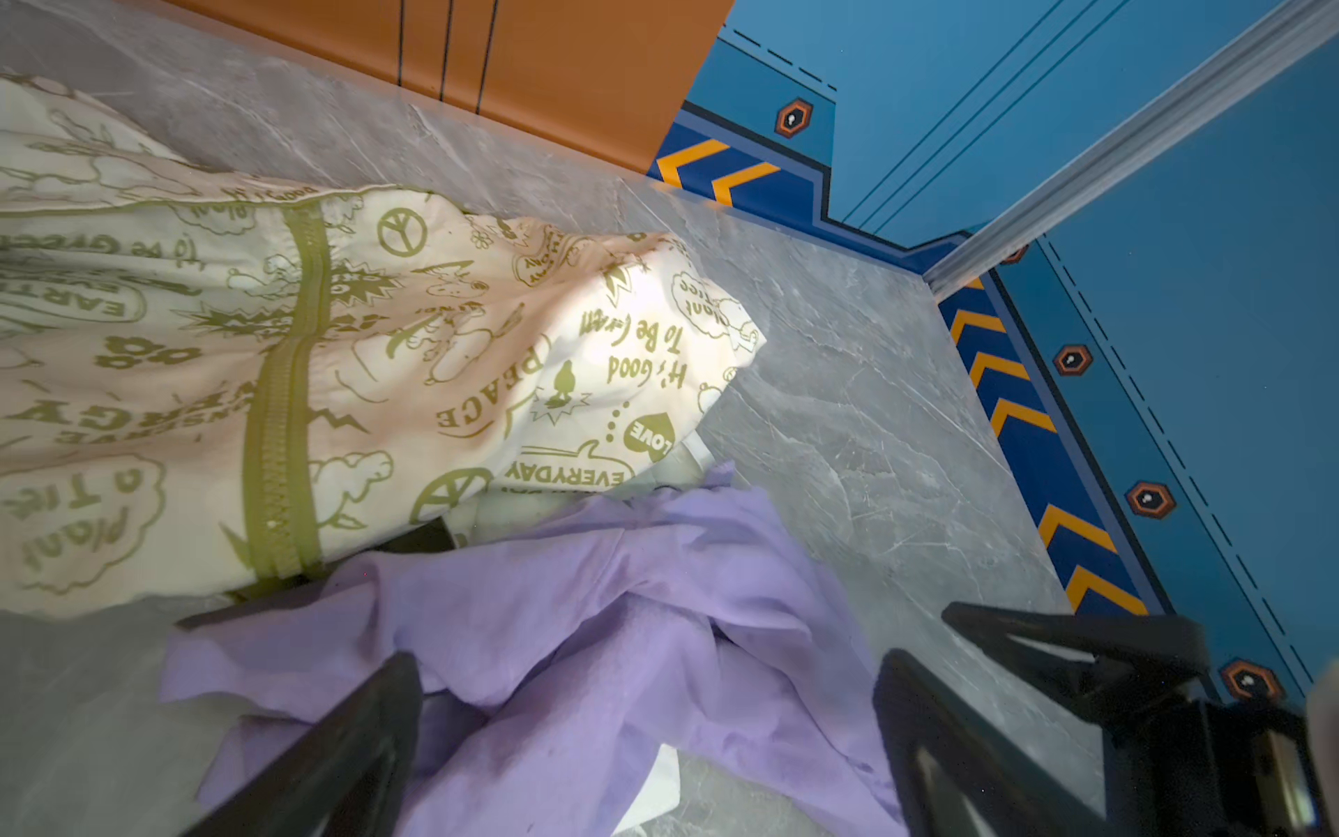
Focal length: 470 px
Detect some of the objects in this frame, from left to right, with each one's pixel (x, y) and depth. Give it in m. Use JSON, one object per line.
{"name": "cream printed fabric", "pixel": [210, 381], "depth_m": 0.183}
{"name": "purple cloth", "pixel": [561, 653], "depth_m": 0.202}

